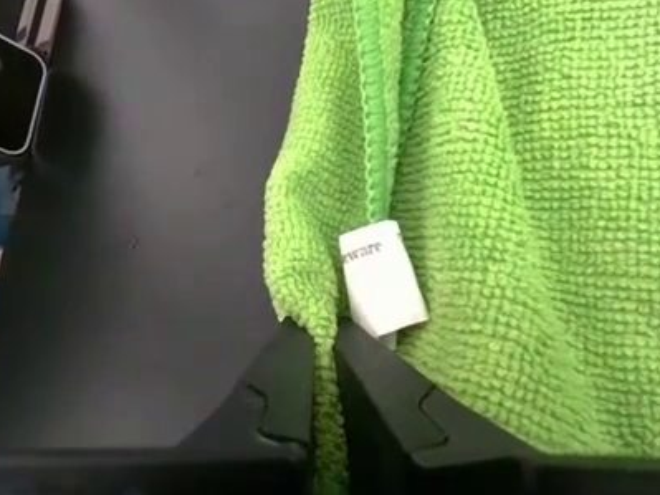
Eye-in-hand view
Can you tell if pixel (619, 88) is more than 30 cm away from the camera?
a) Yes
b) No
b
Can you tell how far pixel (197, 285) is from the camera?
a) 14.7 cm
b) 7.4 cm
a
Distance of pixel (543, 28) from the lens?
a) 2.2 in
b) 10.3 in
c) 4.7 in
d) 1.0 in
c
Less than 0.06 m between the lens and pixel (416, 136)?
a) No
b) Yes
a
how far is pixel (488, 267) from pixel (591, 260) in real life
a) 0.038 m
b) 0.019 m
b
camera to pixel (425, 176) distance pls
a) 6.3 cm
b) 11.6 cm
b
